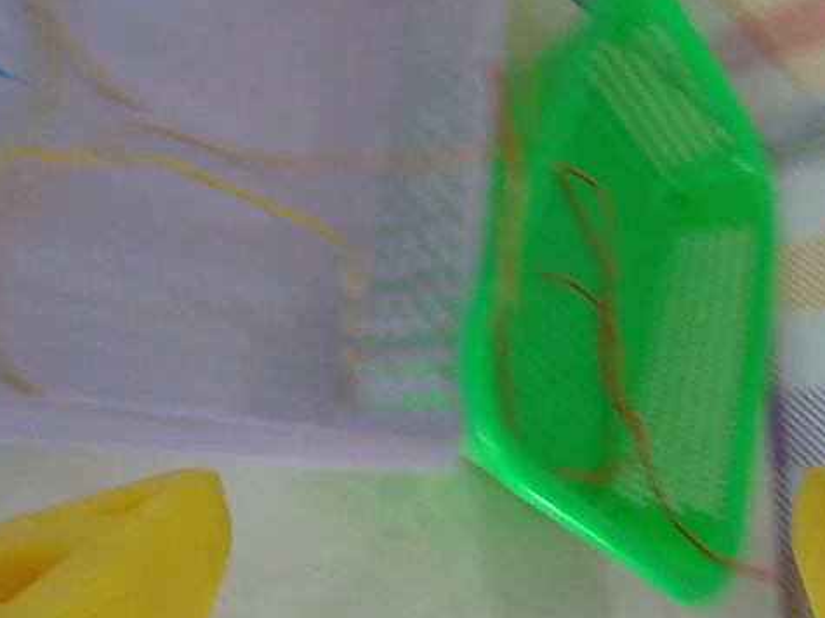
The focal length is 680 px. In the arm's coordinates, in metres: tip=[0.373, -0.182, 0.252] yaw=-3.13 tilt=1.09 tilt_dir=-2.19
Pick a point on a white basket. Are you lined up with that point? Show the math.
White basket: pixel (172, 313)
Going straight down, the gripper lands at: (15, 497)
Offset right in the picture: about 0.041 m
Offset up in the picture: about 0.073 m
Picture right, in the arm's axes = (cos(yaw), sin(yaw)) = (cos(-3.13), sin(-3.13)) = (-1.000, -0.012)
Picture up, in the arm's axes = (-sin(yaw), cos(yaw)) = (0.012, -1.000)
Move = offset right * picture right + offset up * picture up = 0.041 * (-1.000, -0.012) + 0.073 * (0.012, -1.000) = (-0.040, -0.073) m
New position = tip + move = (0.373, -0.182) + (-0.040, -0.073) = (0.333, -0.255) m
Length of the move = sqrt((-0.040)^2 + (-0.073)^2) = 0.083 m
Lined up (within 0.02 m)? 0.083 >= 0.02, so no
